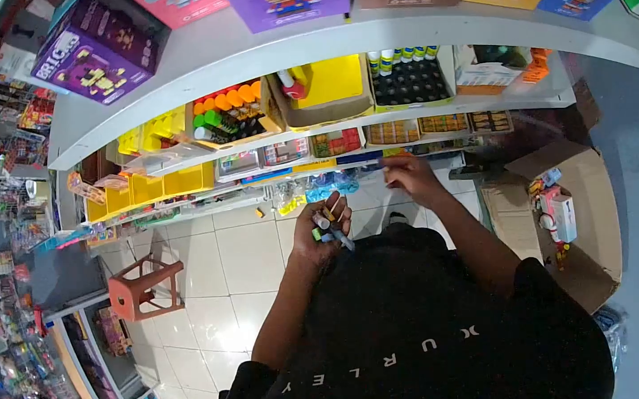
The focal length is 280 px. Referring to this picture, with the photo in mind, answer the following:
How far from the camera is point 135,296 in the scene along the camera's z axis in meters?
1.604

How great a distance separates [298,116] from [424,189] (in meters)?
0.261

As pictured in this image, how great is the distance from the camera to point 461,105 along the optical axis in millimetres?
402

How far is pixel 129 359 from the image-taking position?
1716 millimetres

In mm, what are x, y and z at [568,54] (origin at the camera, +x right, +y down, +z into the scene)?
(508, -322, 336)

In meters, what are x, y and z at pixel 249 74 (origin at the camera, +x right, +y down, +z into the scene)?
(-0.061, -0.104, 0.208)

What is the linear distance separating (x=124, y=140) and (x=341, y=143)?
52.3 cm

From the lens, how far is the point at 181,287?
5.357 ft

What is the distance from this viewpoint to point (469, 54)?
0.277 m

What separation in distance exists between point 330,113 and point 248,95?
0.135 metres

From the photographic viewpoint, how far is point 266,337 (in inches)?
16.97

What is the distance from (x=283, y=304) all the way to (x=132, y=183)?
0.710 m

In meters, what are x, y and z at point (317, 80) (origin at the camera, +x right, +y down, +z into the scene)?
(-0.007, -0.200, 0.432)

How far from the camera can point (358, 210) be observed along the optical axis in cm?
138.1

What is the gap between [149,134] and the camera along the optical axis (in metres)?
0.395

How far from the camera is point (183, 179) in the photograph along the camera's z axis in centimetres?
80.9

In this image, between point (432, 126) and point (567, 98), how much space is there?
36.5 cm
